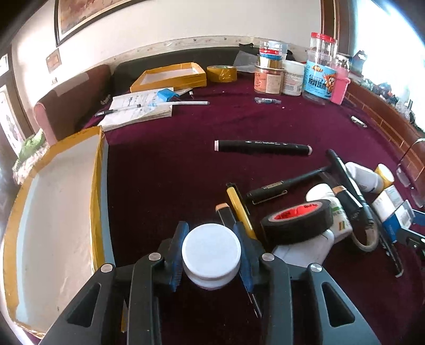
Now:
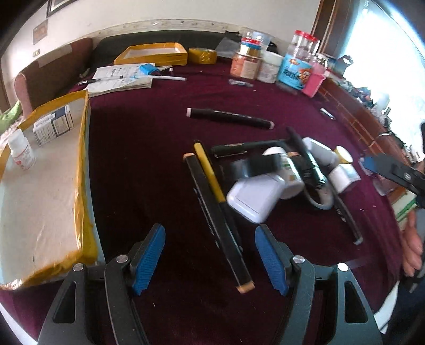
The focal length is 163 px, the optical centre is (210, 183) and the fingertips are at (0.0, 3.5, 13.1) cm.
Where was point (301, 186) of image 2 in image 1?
[349, 232]
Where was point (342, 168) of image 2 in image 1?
[387, 194]
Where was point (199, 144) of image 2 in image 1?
[232, 189]
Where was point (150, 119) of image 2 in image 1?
[173, 157]
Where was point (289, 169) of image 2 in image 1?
[338, 214]
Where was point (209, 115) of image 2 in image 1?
[240, 146]
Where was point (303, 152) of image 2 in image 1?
[348, 184]
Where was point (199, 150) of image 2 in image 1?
[233, 197]
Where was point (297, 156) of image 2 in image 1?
[343, 192]
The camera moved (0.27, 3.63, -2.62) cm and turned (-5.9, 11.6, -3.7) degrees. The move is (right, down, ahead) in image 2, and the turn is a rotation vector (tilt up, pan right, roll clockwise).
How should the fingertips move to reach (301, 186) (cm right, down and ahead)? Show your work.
Same point in image 1: (349, 232)
Lens distortion: too large to triangulate
Depth by eye ≈ 15.7 cm
Right of the camera ≈ 9.8 cm
Down from the camera ≈ 0.3 cm
From the fingertips = (right, down, depth) - fingertips = (9.8, 0.3, 15.7) - (0.0, 3.5, 13.1) = (9.8, -3.2, 2.6) cm
Between the fingers? no
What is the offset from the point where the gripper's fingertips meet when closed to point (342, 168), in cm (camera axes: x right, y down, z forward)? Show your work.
Same point in image 1: (387, 194)
Lens distortion: too large to triangulate
Depth by eye ≈ 18.5 cm
Right of the camera ≈ 19.9 cm
Down from the camera ≈ -2.2 cm
From the fingertips = (right, down, depth) - fingertips = (19.9, -2.2, 18.5) - (0.0, 3.5, 13.1) = (19.9, -5.7, 5.4) cm
Between the fingers? no
